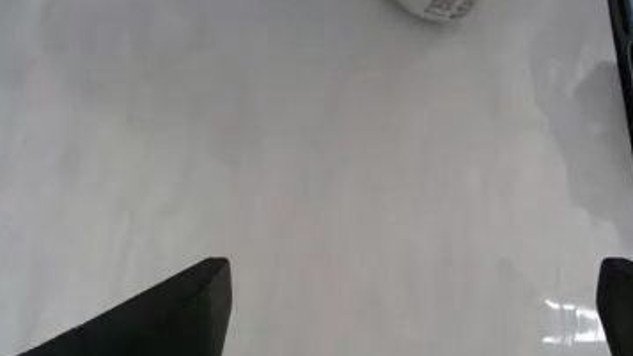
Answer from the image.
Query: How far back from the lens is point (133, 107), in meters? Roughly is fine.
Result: 0.27 m
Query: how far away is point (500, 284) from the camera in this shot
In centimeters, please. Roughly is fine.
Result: 29 cm
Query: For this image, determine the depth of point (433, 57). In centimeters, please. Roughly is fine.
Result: 33 cm
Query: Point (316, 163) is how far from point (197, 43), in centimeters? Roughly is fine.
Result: 9 cm
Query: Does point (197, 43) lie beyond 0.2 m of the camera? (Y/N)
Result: Y
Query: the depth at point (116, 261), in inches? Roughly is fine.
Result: 10 in
